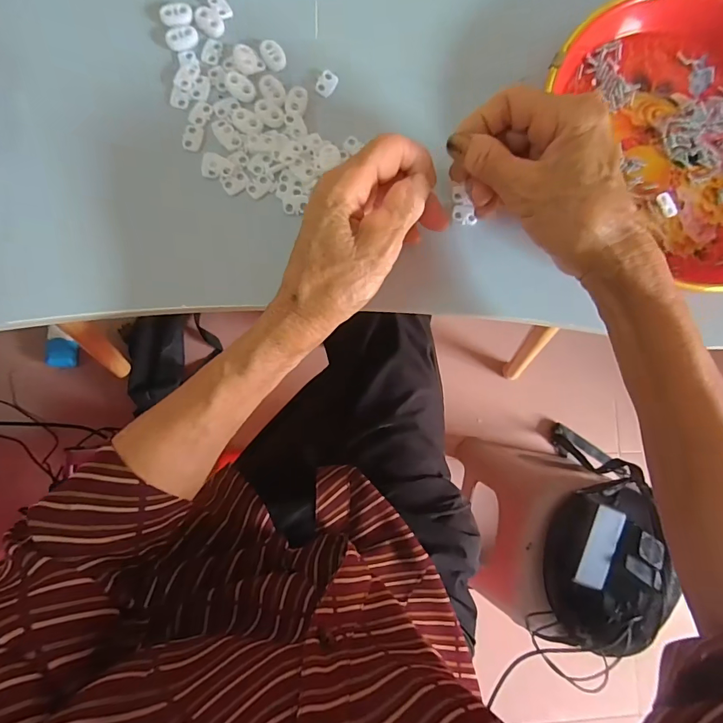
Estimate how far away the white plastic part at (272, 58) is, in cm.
29.7
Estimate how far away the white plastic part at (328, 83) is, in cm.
30.2
